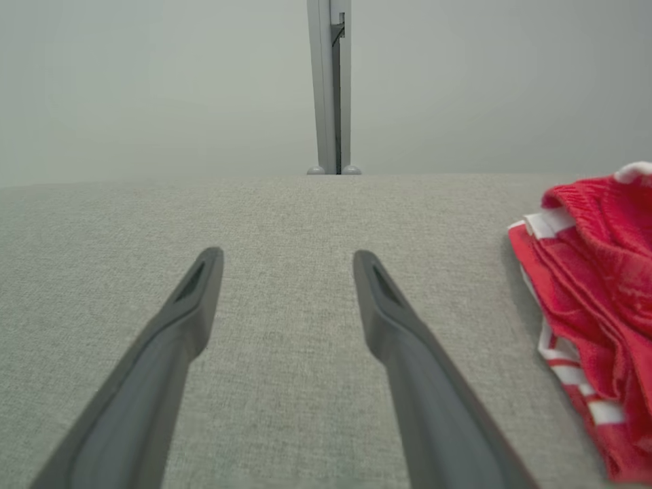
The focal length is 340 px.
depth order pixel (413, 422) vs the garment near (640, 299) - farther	the garment near (640, 299)
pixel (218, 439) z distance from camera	145 millimetres
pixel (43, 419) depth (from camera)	151 millimetres
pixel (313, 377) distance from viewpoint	168 millimetres
